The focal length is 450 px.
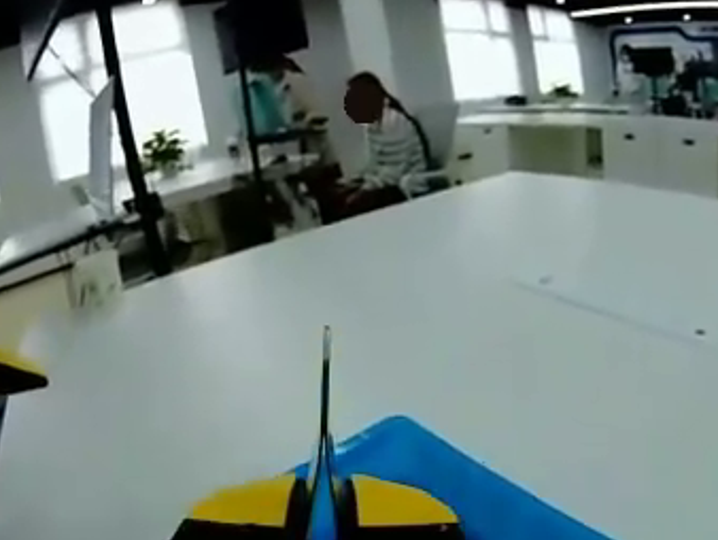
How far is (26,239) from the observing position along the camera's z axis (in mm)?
731

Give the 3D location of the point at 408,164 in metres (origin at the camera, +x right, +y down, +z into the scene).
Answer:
(0.255, -0.525, 2.195)

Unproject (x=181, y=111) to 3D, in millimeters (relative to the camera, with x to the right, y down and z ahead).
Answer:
(-1735, -1573, 3978)

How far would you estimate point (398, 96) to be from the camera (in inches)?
152.85

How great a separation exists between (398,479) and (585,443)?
0.129 metres

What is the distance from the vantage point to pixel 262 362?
418 mm

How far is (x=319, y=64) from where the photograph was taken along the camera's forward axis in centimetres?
442.9

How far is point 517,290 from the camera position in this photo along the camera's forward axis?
489 millimetres

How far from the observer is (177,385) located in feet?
1.274

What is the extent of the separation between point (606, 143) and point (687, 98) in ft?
10.073

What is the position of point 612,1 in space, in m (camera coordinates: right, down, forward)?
(3.719, -3.742, 4.755)

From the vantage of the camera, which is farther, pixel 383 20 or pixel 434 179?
pixel 383 20

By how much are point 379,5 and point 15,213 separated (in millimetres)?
3952

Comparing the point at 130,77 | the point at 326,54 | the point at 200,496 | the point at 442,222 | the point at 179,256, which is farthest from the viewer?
the point at 326,54

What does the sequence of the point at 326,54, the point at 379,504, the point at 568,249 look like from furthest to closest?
the point at 326,54
the point at 568,249
the point at 379,504

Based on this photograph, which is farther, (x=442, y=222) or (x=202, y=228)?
(x=202, y=228)

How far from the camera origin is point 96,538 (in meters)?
0.214

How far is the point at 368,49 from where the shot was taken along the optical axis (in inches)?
156.36

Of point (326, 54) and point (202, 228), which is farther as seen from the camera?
point (326, 54)

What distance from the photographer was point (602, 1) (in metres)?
4.877

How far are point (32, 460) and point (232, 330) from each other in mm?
264

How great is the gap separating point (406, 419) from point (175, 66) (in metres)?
4.554

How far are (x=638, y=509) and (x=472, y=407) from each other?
0.150 meters
